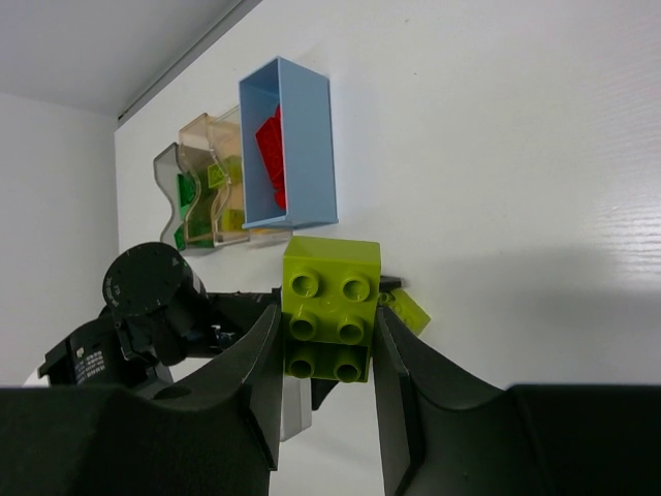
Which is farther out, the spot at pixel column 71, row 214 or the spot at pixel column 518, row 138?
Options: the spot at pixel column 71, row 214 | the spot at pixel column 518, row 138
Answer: the spot at pixel column 71, row 214
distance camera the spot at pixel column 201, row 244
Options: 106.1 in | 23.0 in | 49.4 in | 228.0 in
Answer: 23.0 in
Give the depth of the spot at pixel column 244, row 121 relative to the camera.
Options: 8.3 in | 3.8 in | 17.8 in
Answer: 17.8 in
